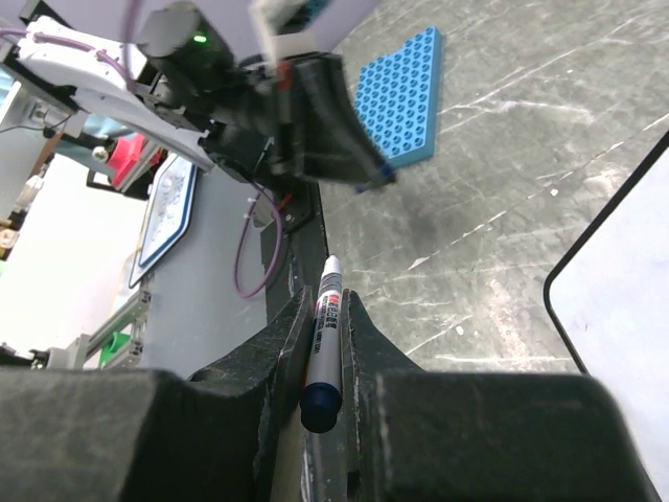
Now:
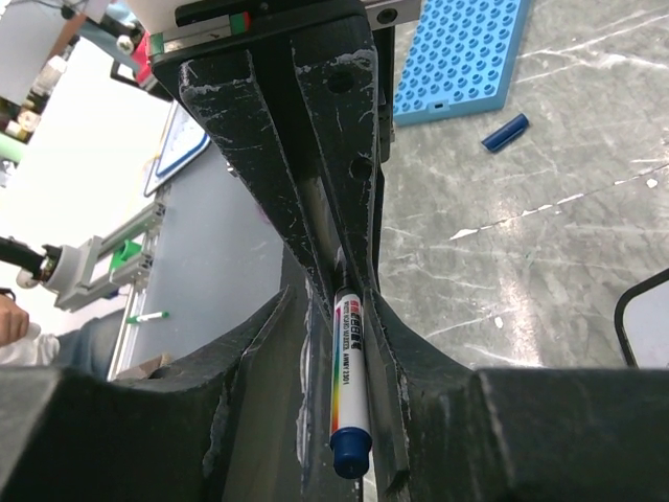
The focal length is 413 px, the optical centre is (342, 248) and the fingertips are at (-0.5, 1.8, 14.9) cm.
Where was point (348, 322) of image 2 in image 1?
[325, 310]
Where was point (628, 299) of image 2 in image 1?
[549, 284]
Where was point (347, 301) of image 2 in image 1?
[326, 295]
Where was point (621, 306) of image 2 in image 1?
[546, 291]
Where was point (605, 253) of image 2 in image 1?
[531, 254]
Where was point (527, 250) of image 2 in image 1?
[471, 264]
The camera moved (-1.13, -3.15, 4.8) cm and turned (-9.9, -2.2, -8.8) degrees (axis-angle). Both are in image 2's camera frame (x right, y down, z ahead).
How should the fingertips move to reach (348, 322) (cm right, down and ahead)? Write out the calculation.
Same point in image 1: (325, 310)
Lens distortion: small
Without the rotation = (325, 310) rotated by (9.9, 2.2, 8.8) degrees = (337, 236)
Shift in y = 236 - 322 = -86 px
Pixels from centre = 236 - 248 = -12 px
Depth = (focal length * move down - pixels from centre * move ahead) / shift = (413 * (-3.15) - (-12) * 4.8) / (-86) = (-1300.95 - (-57.6)) / (-86) = -1243.35 / (-86) = 14.5 cm
Right of the camera = (x - centre x) * depth / focal length = (348 - 342) * 14.5 / 413 = 0.2 cm
Down from the camera = (y - centre y) * depth / focal length = (322 - 248) * 14.5 / 413 = 2.6 cm
From the fingertips = (right, down, depth) - fingertips = (0.2, 2.6, 14.5) - (-0.5, 1.8, 14.9) = (0.7, 0.8, -0.4) cm
Between the fingers? yes
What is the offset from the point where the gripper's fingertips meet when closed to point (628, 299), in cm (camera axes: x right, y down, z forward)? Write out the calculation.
Same point in image 1: (549, 284)
Lens distortion: small
Without the rotation = (549, 284) rotated by (9.9, 2.2, 8.8) degrees = (565, 246)
Shift in x = 565 - 628 = -63 px
Pixels from centre = 565 - 342 = 223 px
Depth = (focal length * move right - pixels from centre * move ahead) / shift = (413 * (-1.13) - 223 * 4.8) / (-63) = (-466.69 - 1070.4) / (-63) = -1537.09 / (-63) = 24.4 cm
Right of the camera ≈ 17.2 cm
Down from the camera ≈ 3.0 cm
From the fingertips = (right, down, depth) - fingertips = (17.2, 3.0, 24.4) - (-0.5, 1.8, 14.9) = (17.7, 1.2, 9.5) cm
Between the fingers? no
